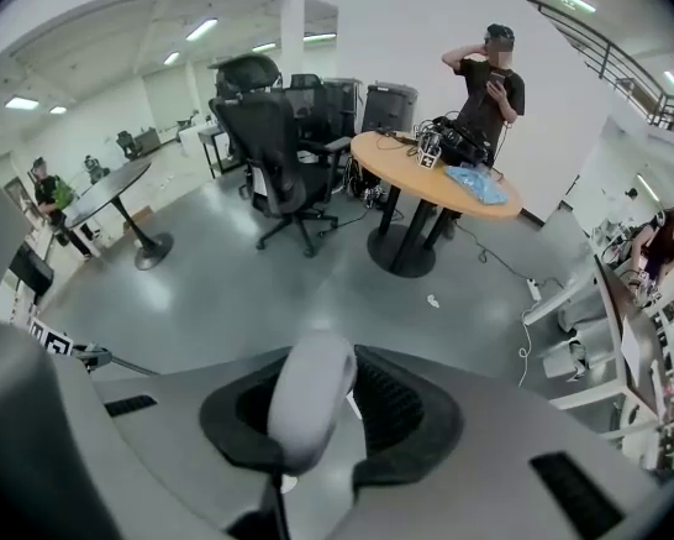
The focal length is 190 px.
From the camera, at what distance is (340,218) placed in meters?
1.700

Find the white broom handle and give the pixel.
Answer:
(312, 398)

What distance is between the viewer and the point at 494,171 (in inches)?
36.10

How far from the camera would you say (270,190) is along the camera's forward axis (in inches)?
38.25

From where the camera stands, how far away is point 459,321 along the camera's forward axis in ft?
3.765

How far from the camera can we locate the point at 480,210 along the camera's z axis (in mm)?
595

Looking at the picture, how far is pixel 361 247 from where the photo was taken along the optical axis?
58.87 inches

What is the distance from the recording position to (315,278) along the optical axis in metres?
1.297

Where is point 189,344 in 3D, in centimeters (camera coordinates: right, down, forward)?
(-90.3, 47.6, 94.2)

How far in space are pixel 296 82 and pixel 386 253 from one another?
2.106 m

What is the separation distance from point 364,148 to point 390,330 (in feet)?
3.436

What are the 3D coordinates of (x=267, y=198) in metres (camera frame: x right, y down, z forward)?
(-0.432, -0.439, 1.058)

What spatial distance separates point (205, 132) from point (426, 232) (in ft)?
9.882

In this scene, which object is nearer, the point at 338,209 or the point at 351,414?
the point at 351,414

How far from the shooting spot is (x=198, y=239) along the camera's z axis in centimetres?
144.2

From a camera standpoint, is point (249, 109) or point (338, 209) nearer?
point (249, 109)

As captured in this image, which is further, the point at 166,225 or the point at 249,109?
the point at 166,225

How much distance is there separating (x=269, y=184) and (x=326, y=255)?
67.3cm
